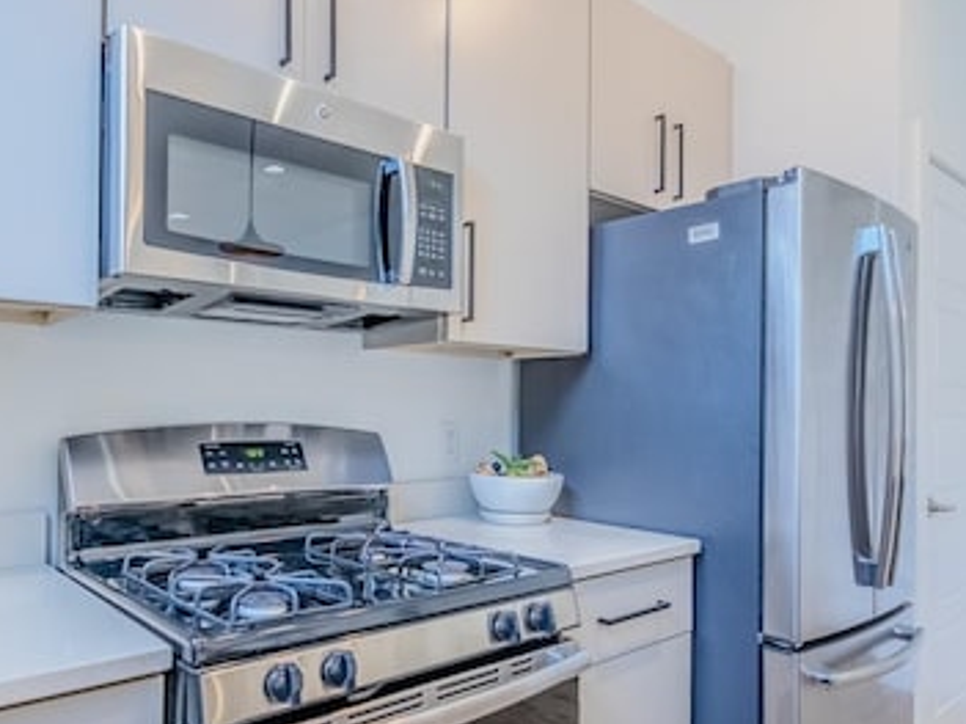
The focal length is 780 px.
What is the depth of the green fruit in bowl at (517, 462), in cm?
211.9
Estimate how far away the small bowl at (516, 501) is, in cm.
205.5
